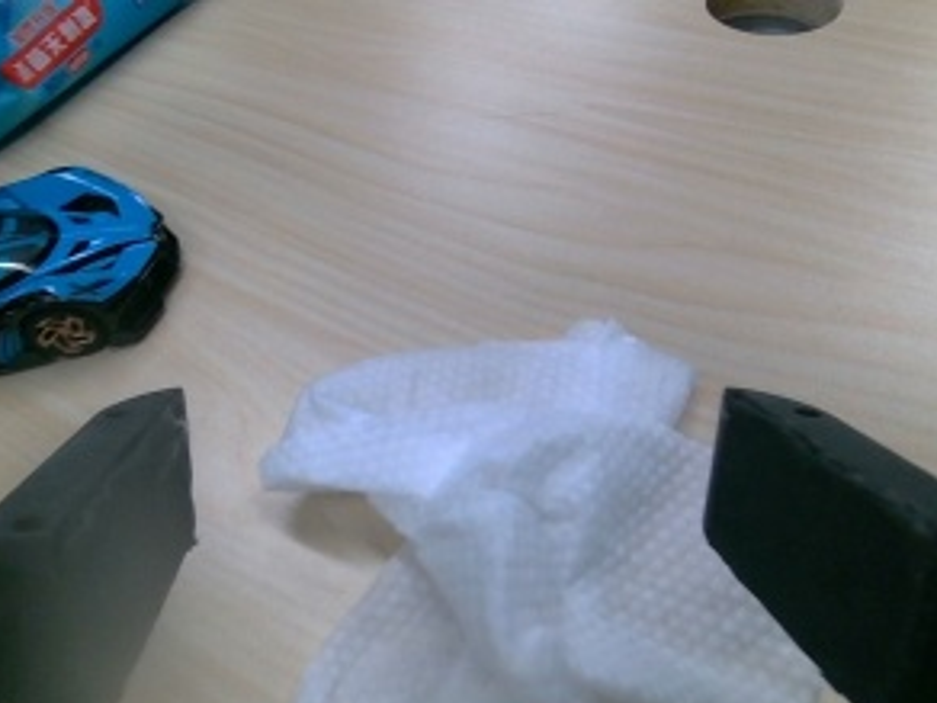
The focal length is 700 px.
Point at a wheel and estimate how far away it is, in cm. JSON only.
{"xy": [65, 329], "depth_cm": 20.8}
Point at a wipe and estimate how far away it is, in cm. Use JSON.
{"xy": [556, 643], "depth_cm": 11.7}
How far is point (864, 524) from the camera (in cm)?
7.1
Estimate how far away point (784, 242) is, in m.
0.203
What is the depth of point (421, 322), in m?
0.205
